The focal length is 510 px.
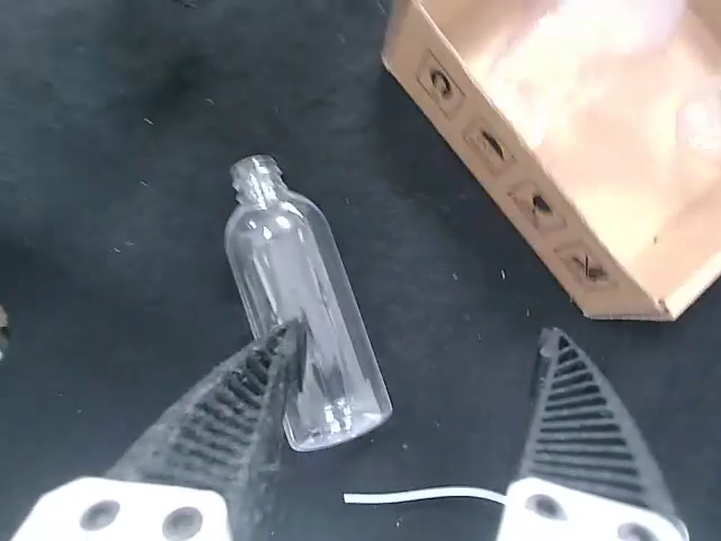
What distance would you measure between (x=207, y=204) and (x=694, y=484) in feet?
0.832

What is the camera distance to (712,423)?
0.237 meters

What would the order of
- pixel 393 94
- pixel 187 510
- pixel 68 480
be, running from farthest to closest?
pixel 393 94 → pixel 68 480 → pixel 187 510

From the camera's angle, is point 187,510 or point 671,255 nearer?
point 187,510

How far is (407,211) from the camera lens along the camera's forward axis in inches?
9.23

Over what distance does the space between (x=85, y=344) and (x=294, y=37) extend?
164 mm

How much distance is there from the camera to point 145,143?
226 mm

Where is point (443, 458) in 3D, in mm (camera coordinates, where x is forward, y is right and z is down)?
(223, 39, 84)

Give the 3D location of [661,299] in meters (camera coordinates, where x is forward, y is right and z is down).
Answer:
(0.188, 0.112, 0.013)

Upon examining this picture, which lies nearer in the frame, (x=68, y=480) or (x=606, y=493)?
(x=606, y=493)

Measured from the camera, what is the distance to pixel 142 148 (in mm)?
226

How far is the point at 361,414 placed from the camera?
18.5cm

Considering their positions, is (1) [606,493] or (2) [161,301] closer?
(1) [606,493]

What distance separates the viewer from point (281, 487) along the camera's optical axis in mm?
214

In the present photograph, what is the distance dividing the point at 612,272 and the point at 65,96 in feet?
0.787

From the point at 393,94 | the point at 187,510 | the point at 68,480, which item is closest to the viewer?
the point at 187,510

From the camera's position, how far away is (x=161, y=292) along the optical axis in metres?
0.219

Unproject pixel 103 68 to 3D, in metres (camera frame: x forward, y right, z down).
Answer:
(0.229, -0.112, -0.087)

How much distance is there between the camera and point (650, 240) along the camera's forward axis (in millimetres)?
245

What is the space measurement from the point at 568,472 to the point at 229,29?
22.8cm

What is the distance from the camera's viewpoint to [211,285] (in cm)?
22.1

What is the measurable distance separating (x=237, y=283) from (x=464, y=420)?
0.379 ft

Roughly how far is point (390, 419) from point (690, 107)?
0.214m
